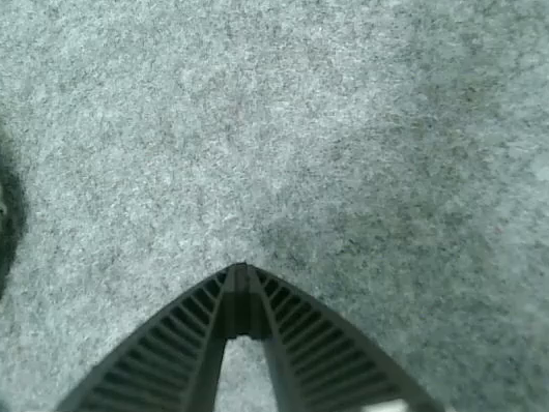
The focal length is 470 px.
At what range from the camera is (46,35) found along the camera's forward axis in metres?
0.206

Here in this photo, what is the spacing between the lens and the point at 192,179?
17.4cm

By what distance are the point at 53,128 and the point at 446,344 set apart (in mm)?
169

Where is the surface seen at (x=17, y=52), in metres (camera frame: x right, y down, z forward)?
(-0.114, -0.068, 0.207)

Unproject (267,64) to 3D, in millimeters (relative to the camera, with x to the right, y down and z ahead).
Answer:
(-3, -53, 176)

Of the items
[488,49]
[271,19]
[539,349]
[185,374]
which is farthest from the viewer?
[271,19]

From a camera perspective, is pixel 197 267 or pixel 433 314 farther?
pixel 197 267

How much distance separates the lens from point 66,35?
0.203 metres

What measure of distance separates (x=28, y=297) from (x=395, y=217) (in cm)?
13.8

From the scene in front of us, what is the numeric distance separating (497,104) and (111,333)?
0.154 m

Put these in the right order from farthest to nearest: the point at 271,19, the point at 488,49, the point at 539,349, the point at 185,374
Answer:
1. the point at 271,19
2. the point at 488,49
3. the point at 539,349
4. the point at 185,374

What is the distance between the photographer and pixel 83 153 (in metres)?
0.187

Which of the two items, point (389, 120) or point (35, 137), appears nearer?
point (389, 120)

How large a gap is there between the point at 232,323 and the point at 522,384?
87 millimetres

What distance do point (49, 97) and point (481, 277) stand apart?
0.180 metres

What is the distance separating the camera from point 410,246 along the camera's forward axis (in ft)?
0.495

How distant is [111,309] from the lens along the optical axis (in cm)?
16.9

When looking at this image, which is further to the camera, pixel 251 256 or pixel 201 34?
pixel 201 34

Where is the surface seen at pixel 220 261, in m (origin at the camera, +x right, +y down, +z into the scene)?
(-0.019, 0.019, 0.165)

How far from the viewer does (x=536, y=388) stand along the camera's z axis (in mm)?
134

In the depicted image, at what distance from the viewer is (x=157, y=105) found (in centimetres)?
18.3

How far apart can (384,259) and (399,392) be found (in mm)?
76

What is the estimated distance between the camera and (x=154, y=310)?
0.165 metres
